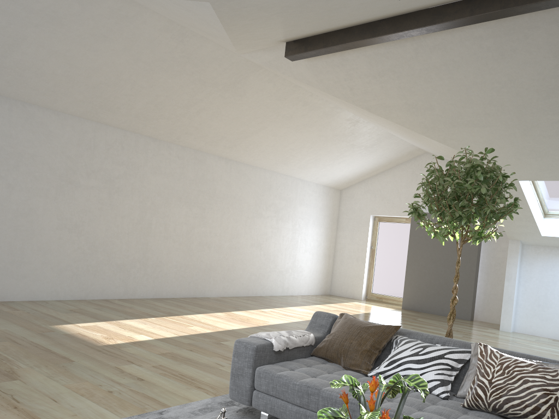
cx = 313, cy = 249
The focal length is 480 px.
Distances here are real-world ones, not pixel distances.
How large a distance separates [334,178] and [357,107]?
15.9 ft

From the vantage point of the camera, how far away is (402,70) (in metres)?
5.82

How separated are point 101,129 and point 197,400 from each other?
5.62 metres

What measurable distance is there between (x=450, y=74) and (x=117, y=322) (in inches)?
198

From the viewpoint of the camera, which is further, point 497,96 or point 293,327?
point 293,327

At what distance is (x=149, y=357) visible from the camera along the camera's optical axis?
4.54m

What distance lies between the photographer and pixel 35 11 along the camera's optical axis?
5223 mm

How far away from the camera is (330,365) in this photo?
3.24m

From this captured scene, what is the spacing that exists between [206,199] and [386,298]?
17.0 feet

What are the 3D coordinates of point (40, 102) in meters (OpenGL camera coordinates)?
(-3.81, 2.06, -6.76)

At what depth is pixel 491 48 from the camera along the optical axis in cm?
507

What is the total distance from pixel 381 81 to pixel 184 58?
103 inches

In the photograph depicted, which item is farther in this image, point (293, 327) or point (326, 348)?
point (293, 327)

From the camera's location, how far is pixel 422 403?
259 centimetres

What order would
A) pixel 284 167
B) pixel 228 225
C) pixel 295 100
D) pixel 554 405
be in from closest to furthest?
pixel 554 405, pixel 295 100, pixel 228 225, pixel 284 167

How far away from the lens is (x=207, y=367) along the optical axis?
14.4ft

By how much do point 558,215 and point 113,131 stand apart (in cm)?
758

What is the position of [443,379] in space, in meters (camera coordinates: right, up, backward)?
(0.75, -0.75, -2.79)

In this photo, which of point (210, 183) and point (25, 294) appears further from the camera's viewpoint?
point (210, 183)

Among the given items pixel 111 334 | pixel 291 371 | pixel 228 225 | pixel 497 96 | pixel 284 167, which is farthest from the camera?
pixel 284 167

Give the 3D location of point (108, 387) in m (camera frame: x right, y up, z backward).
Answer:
(-1.50, -1.01, -3.56)

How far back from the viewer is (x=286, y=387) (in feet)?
9.32

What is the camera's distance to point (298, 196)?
11.4m
